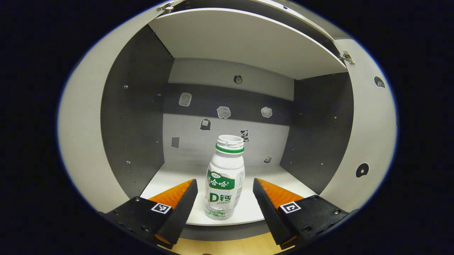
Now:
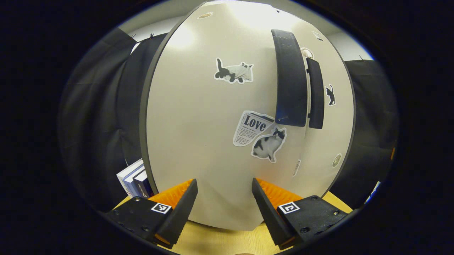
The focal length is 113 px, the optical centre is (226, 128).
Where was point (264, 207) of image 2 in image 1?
on the gripper
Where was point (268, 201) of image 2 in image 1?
on the gripper
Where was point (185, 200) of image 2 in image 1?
on the gripper
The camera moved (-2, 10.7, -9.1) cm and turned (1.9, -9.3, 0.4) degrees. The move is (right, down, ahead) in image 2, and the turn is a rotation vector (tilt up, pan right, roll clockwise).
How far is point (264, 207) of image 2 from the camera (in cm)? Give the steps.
Match in image 1: it moves with the camera, so can't triangulate
Depth by eye: about 8.4 cm
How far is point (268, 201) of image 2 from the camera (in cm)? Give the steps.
Match in image 1: it moves with the camera, so can't triangulate
Depth by eye: about 8.4 cm
